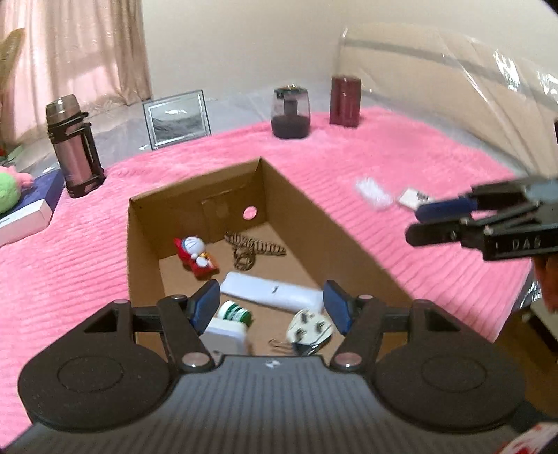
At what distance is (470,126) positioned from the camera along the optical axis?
90.2 cm

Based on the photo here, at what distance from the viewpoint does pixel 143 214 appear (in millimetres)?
351

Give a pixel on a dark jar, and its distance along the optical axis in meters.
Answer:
(291, 112), 0.747 meters

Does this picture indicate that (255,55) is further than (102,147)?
Yes

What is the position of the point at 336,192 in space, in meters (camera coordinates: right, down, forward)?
(0.130, -0.061, 0.527)

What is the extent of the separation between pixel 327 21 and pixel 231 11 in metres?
0.65

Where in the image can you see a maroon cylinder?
[345, 101]

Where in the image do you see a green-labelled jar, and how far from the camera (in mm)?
(233, 312), 296 mm

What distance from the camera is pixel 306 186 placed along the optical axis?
0.55 m

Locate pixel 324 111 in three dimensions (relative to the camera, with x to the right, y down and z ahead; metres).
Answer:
(0.219, -0.470, 1.027)

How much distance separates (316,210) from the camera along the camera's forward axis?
0.953 ft

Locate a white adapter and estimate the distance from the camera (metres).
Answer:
(223, 337), 0.246 metres

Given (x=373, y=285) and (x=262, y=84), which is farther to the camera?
(x=262, y=84)

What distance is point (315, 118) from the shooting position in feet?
3.07

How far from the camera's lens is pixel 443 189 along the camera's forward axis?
54.7 centimetres

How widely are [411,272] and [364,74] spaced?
4.835 ft

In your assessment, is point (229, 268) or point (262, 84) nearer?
point (229, 268)

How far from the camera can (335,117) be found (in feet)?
2.84

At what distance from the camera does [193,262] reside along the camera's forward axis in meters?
0.37

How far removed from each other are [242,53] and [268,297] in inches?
54.81

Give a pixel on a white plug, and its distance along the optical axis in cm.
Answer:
(308, 330), 28.2 cm

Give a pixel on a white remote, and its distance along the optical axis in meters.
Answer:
[271, 295], 0.331 meters

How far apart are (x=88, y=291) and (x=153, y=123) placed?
625 millimetres
